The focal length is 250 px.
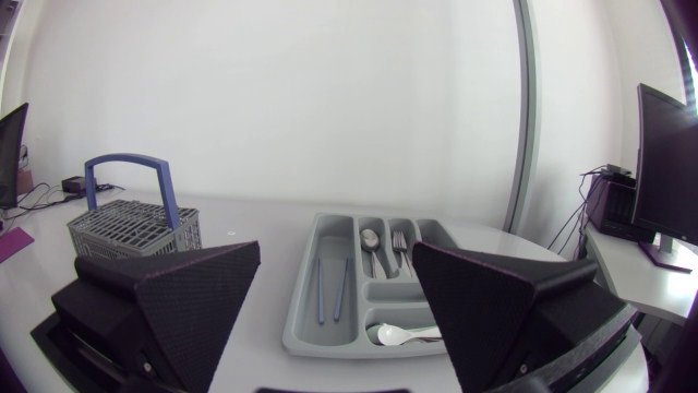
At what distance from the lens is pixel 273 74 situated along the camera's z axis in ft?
2.385

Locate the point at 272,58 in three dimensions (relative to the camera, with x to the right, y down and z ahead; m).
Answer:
(-0.219, -0.408, 0.713)

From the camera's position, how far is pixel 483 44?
70.2 centimetres

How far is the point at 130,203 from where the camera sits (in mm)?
323

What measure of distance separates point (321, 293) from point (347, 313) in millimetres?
59

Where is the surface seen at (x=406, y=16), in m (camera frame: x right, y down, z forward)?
(0.228, -0.569, 0.685)

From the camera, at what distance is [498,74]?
2.391ft

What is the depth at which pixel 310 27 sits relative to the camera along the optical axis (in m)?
0.692

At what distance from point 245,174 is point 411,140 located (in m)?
0.565

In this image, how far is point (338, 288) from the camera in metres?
0.372

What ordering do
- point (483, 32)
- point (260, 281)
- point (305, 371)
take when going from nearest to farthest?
point (305, 371) → point (260, 281) → point (483, 32)

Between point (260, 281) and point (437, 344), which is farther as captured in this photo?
point (260, 281)

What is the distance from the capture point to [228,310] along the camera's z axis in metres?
0.073

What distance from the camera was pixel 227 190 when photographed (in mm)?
810

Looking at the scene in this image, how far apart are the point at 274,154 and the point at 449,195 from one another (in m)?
0.627

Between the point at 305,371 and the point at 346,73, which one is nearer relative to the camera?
the point at 305,371

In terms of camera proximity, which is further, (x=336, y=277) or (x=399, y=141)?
(x=399, y=141)

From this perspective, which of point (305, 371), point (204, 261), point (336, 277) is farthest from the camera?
point (336, 277)

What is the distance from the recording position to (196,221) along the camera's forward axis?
321mm

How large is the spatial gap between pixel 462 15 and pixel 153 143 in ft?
4.180

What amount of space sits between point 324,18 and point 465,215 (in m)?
0.864

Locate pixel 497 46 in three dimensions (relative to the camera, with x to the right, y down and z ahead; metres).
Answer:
(0.609, -0.528, 0.701)

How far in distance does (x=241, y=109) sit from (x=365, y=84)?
16.26 inches
